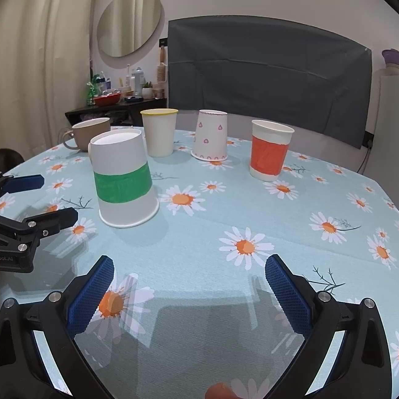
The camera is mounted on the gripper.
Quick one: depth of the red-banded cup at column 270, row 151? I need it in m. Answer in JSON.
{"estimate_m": 0.266}
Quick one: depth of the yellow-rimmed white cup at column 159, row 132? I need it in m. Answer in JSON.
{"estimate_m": 0.329}
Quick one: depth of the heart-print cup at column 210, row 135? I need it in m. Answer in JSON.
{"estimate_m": 0.330}
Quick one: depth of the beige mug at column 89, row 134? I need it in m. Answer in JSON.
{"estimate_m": 0.359}
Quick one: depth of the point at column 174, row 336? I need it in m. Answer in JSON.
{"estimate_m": 0.104}
